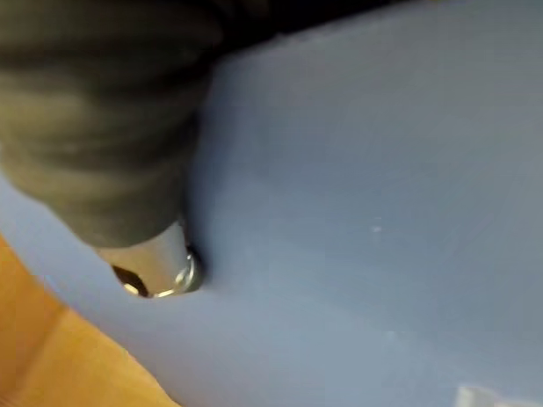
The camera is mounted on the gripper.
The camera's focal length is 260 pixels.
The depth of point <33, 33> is 5 cm.
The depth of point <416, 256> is 6 cm.
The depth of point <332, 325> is 8 cm.
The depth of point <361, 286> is 7 cm.
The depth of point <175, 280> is 11 cm.
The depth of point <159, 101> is 7 cm.
